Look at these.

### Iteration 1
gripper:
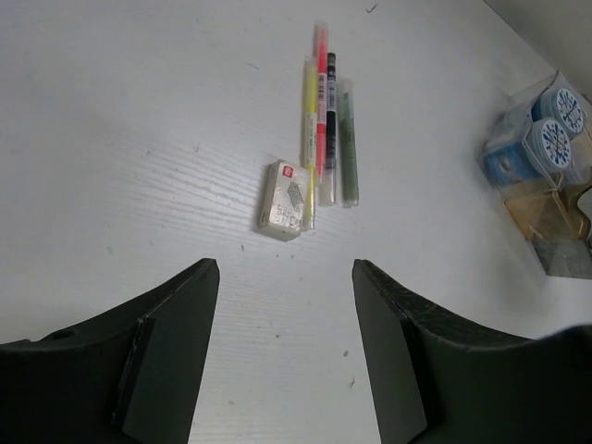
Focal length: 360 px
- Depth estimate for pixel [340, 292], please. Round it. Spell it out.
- Thirty-two centimetres
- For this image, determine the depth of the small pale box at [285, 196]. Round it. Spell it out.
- Twenty-eight centimetres
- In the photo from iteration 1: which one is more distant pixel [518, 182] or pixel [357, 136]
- Pixel [518, 182]

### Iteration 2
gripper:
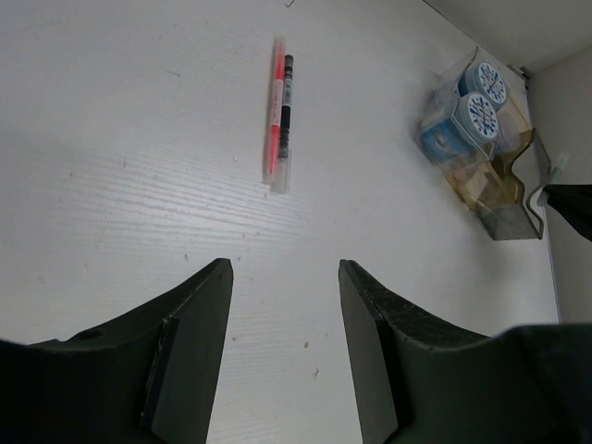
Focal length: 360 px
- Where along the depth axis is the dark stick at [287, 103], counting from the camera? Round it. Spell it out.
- Thirty-five centimetres

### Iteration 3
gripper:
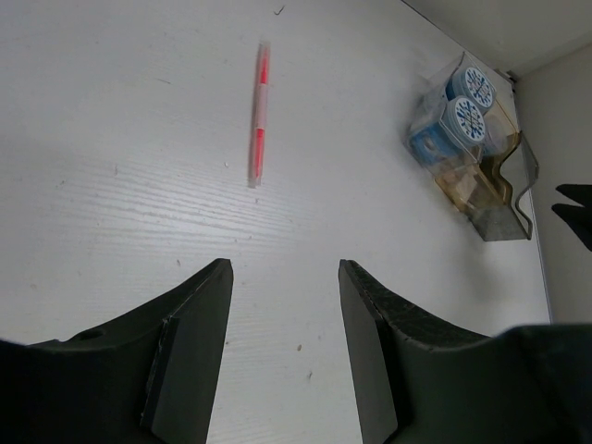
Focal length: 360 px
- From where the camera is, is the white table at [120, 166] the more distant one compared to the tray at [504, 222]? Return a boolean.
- False
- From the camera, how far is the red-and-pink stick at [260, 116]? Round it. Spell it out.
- Thirty-four centimetres
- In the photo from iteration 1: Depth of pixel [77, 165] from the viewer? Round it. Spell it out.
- Twenty-two centimetres
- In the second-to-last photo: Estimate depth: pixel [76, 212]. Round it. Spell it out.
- Twenty-three centimetres
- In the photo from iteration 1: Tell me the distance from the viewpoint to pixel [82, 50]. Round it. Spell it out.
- Twenty-three centimetres
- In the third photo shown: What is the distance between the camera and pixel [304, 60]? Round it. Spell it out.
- Thirty-nine centimetres
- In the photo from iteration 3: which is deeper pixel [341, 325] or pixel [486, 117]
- Pixel [486, 117]
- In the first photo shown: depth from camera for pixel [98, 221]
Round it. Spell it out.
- Twenty-two centimetres
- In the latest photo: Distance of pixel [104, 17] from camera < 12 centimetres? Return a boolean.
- False
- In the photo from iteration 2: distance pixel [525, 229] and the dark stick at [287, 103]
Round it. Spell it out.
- Thirty-eight centimetres
